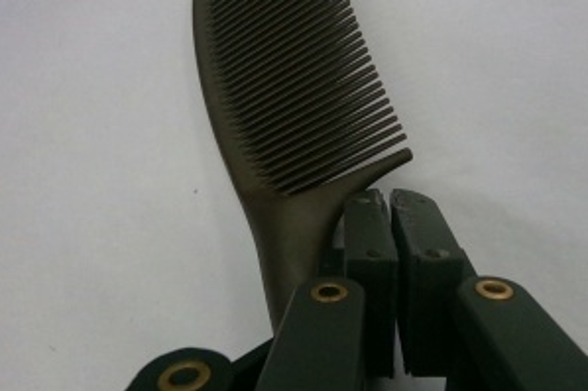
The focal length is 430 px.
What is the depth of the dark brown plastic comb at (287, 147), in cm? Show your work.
Real size ≈ 4.5 cm
Edges: (226, 166), (394, 116)
Apparent size = √((394 − 226)² + (166 − 116)²) = 175 px
Depth = focal length × real size / apparent size = 430 × 4.5 / 175 = 11.1 cm
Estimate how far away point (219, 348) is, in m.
0.112
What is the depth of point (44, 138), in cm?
14.1
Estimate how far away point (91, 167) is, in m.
0.134
